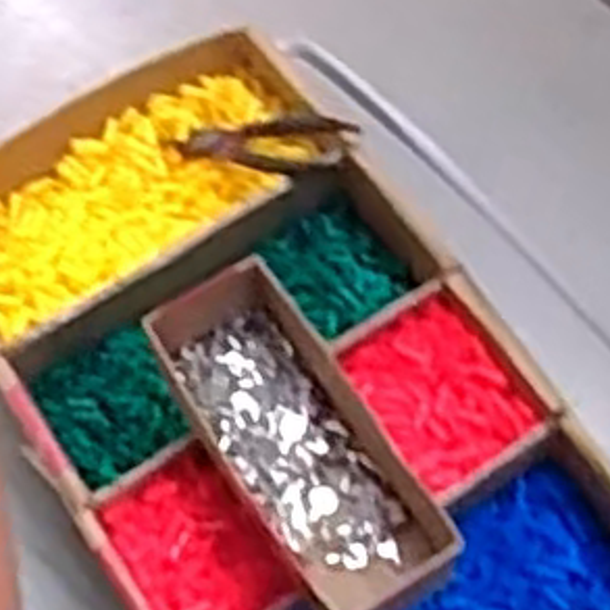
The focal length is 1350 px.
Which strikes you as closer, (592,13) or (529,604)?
(529,604)

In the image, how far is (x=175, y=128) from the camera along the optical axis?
1.008 meters

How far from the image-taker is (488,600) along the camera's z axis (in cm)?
89.2

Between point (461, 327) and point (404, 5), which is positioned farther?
point (404, 5)

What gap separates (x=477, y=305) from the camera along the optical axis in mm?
914

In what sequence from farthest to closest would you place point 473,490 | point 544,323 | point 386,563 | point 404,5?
1. point 404,5
2. point 544,323
3. point 473,490
4. point 386,563

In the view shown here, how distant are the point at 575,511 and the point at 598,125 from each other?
1.270ft

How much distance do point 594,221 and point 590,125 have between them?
84mm

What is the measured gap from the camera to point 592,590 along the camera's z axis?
887 mm

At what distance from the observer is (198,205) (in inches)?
39.61

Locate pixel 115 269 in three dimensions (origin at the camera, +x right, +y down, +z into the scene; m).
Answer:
(-0.132, -0.025, 0.957)

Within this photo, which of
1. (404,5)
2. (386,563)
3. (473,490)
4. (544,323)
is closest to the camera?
(386,563)

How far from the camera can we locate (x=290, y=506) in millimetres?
845

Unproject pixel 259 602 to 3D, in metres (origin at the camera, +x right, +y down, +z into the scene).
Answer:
(-0.028, 0.183, 0.841)

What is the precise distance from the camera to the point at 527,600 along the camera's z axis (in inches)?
35.02

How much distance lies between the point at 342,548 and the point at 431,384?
0.130m

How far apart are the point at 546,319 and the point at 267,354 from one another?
0.257m

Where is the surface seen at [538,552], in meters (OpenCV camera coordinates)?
(0.156, 0.165, 0.896)

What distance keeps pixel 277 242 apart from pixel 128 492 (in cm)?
21.8

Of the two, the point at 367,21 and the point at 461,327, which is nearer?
the point at 461,327

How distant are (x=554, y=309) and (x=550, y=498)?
17.8 cm

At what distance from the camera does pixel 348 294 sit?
3.199 feet

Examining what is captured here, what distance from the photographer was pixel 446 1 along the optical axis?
1181 millimetres
